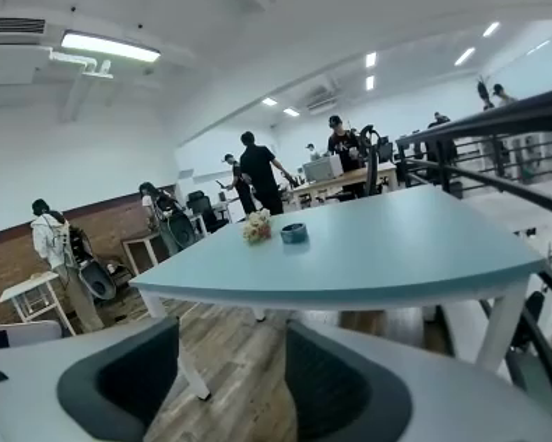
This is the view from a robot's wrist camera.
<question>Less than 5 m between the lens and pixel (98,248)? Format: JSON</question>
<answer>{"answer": true}</answer>
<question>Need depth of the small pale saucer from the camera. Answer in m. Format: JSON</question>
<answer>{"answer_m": null}</answer>
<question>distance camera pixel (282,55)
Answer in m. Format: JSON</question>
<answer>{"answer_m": 2.50}</answer>
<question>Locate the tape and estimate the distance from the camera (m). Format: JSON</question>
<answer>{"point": [294, 232], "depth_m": 0.70}</answer>
